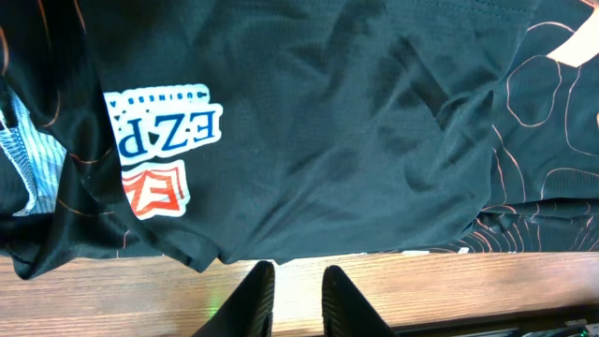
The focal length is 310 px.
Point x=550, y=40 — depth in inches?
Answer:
5.7
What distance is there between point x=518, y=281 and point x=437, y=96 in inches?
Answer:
12.3
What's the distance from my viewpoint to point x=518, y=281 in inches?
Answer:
13.5
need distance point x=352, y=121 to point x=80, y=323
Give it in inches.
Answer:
9.8
